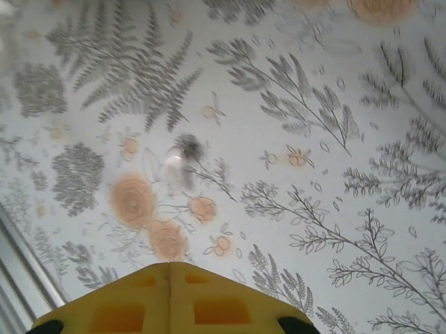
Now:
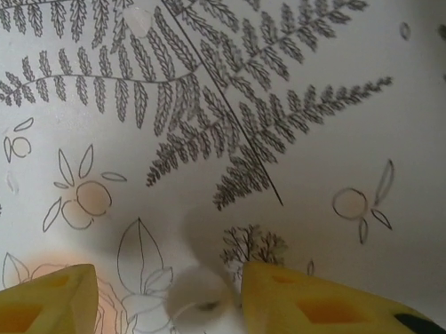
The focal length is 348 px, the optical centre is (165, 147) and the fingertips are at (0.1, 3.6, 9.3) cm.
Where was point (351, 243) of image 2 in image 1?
[215, 127]
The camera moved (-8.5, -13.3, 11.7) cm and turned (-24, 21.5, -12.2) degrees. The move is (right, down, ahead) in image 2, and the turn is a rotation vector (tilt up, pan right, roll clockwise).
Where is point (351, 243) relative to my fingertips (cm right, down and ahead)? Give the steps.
Same point in image 1: (215, 127)
Lens distortion: small
Corrected for the turn = (215, 127) rotated by (24, -21.5, 12.2) degrees = (101, -37)
Disparity in y = -37 − 243 = -280 px
Pixels from centre = -37 − 147 = -184 px
Depth = (focal length × move down − pixels from centre × move ahead) ÷ disparity = (348 × (-13.3) − (-184) × 11.7) ÷ (-280) = (-4628.4 − (-2152.8)) ÷ (-280) = -2475.6 ÷ (-280) = 8.8 cm
Right of the camera = (x − centre x) × depth ÷ focal length = (351 − 165) × 8.8 ÷ 348 = 4.7 cm
Down from the camera = (y − centre y) × depth ÷ focal length = (243 − 147) × 8.8 ÷ 348 = 2.4 cm
From the fingertips = (right, down, depth) − fingertips = (4.7, 2.4, 8.8) − (0.1, 3.6, 9.3) = (4.6, -1.2, -0.5) cm
Between the fingers? maybe
